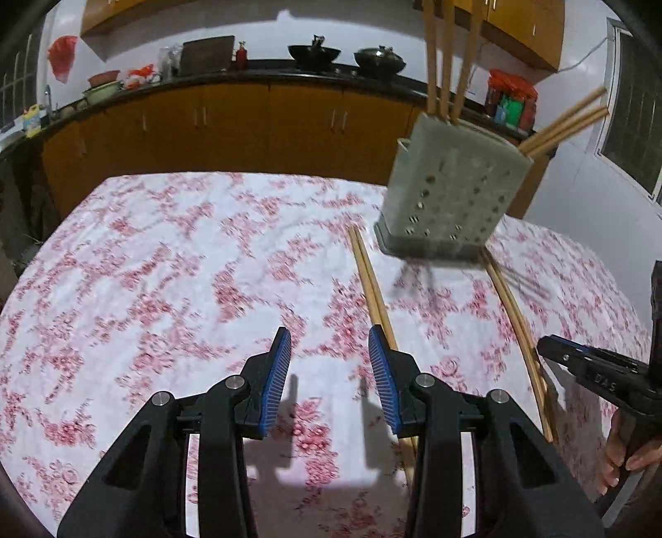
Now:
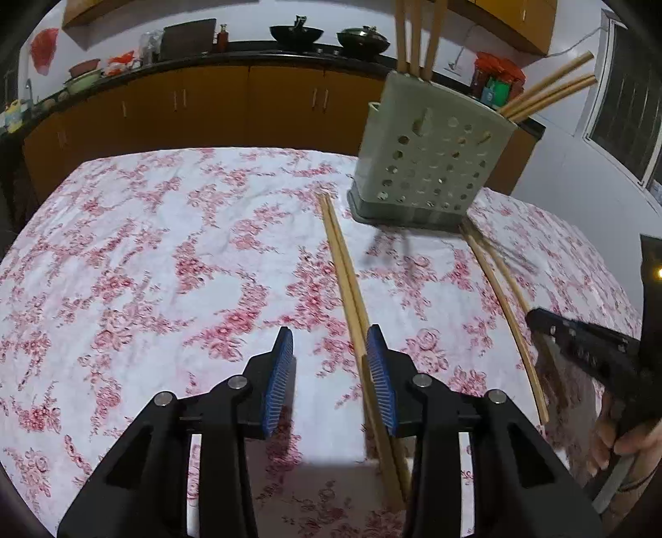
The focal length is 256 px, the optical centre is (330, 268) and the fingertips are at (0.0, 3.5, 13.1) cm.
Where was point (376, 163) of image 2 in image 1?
[404, 199]
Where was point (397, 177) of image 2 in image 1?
[423, 213]
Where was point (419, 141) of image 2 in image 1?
[444, 180]
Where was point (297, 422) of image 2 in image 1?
[334, 441]
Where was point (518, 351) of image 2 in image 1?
[528, 374]
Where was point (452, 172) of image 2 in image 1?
[473, 208]
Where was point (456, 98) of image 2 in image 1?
[480, 138]
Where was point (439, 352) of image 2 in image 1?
[459, 377]
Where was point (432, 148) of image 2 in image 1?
[456, 185]
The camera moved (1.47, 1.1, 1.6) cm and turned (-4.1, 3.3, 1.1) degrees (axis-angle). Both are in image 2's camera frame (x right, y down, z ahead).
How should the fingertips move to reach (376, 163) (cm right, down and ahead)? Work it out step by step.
In image 1: (404, 199)
Lens distortion: too large to triangulate
Depth by eye ≈ 20.0 cm
Right of the camera ≈ 3.9 cm
Down from the camera ≈ -8.9 cm
Offset = (right, down, depth) − fingertips = (3.9, -8.9, 20.0) − (0.0, 3.5, 13.1) = (3.9, -12.4, 6.9) cm
Between the fingers? no
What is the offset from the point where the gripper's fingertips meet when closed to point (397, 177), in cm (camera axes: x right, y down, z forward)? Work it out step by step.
In image 1: (423, 213)
Lens distortion: too large to triangulate
Depth by eye ≈ 21.1 cm
Right of the camera ≈ 5.9 cm
Down from the camera ≈ -8.1 cm
Offset = (right, down, depth) − fingertips = (5.9, -8.1, 21.1) − (0.0, 3.5, 13.1) = (5.9, -11.6, 8.0) cm
Between the fingers? no
